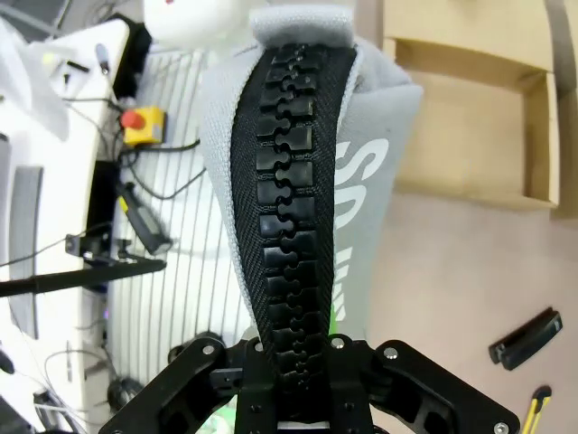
Need depth of pixel x=490, y=242 from the camera. [mm]
413 mm
What's the depth of pixel x=216, y=255 in this frame, in mm?
639 mm
How far away does pixel x=328, y=226 sit from the point where this was shot, in mm?
77 mm
Next: depth of pixel x=174, y=254 minus depth of pixel x=311, y=316. [mm]
574 mm
i need the depth for pixel x=493, y=261
[mm]
410 mm
So how far is pixel x=311, y=316 from pixel x=490, y=242, in mm?
434 mm
Determine whether pixel x=96, y=64 is positioned at a distance of less than 900 mm from the camera. Reply YES or NO.
YES
